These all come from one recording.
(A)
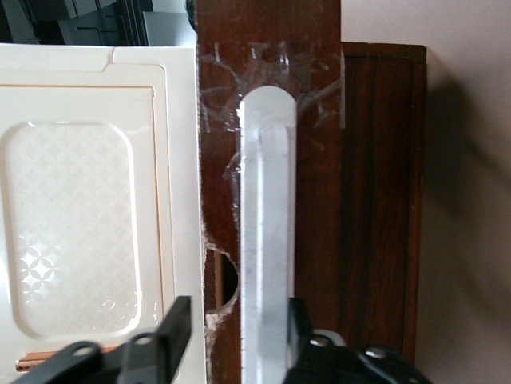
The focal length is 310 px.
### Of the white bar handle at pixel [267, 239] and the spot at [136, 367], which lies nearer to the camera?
The spot at [136, 367]

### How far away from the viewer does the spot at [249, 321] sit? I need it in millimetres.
153 millimeters

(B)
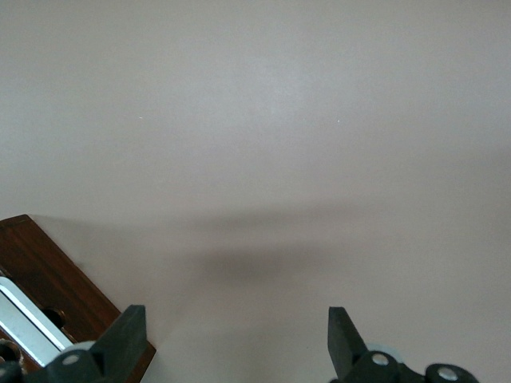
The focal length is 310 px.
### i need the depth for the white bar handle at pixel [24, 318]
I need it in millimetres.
417 millimeters

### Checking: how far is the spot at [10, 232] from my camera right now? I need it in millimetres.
511 millimeters

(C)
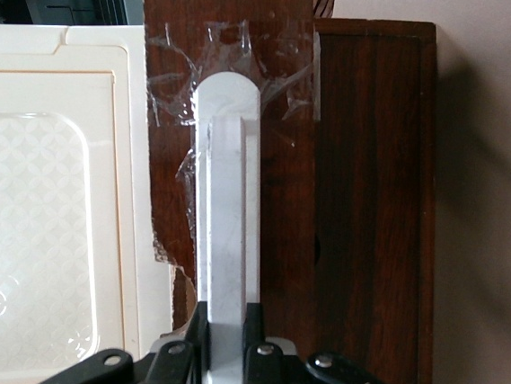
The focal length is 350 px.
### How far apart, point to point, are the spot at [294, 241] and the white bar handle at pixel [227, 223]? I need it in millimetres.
55 millimeters

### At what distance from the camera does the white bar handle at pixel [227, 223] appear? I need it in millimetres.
142 millimeters

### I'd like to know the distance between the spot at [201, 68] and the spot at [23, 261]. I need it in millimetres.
214 millimeters

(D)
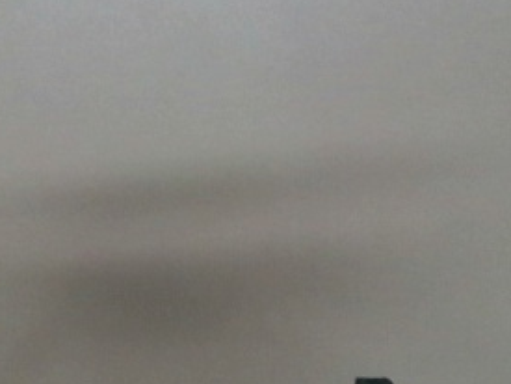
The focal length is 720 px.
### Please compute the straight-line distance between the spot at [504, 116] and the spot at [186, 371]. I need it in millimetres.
327 millimeters

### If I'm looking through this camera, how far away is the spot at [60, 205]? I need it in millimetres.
566 millimeters

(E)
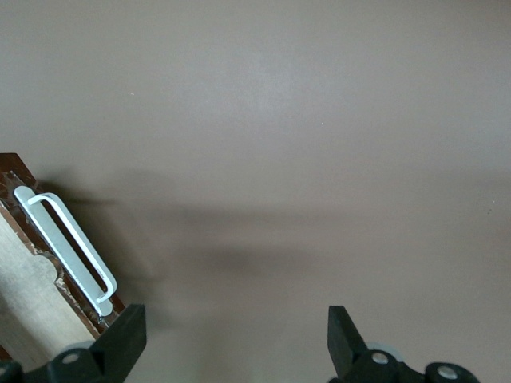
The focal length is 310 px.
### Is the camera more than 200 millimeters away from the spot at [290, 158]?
Yes

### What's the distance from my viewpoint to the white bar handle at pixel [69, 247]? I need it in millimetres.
434 millimeters

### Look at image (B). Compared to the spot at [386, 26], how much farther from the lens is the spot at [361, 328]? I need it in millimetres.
106 millimeters

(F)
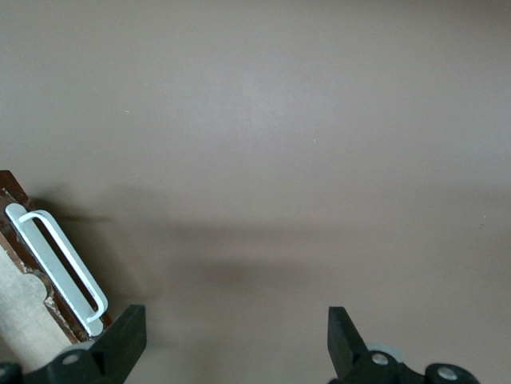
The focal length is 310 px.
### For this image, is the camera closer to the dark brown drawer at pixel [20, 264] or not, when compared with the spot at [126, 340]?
No

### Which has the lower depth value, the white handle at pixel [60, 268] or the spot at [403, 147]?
The white handle at pixel [60, 268]

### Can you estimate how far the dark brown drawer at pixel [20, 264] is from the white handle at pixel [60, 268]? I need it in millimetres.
45 millimeters

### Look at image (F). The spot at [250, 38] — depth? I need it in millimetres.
529 millimeters

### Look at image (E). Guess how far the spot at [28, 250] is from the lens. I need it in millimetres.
430 millimeters

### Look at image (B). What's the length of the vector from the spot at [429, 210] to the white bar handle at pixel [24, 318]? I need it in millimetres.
652 millimeters

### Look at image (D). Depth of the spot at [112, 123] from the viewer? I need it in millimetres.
551 millimeters

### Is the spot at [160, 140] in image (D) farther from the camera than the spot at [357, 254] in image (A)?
Yes

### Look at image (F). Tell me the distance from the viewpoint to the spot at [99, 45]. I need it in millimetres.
526 millimeters

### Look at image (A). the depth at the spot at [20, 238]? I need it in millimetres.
291 millimeters

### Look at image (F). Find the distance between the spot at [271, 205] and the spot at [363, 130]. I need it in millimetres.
215 millimeters

